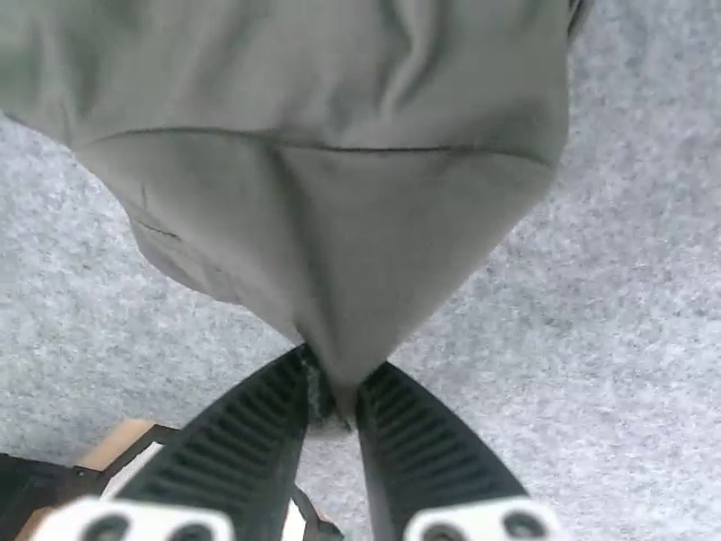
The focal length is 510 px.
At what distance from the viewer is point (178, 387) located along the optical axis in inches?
9.42

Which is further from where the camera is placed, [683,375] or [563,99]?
[683,375]

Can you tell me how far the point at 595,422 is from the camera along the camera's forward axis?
9.04 inches

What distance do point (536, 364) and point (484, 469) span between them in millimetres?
136

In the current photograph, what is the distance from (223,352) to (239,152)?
101 millimetres

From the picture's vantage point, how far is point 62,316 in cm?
22.3

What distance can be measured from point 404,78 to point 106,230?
0.130 meters

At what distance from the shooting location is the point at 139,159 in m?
0.163

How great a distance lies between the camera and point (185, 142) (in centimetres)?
16.1

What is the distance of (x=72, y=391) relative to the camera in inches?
9.76

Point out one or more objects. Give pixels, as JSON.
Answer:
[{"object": "green shirt", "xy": [327, 202]}]

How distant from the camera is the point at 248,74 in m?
0.150

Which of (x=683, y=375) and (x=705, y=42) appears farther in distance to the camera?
(x=683, y=375)

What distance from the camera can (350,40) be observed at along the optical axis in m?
0.143

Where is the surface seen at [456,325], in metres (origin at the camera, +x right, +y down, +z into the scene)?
(0.035, 0.022, 0.208)

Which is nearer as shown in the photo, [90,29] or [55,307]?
[90,29]

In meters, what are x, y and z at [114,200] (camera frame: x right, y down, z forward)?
(-0.096, -0.027, 0.191)

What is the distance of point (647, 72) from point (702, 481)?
0.660 feet
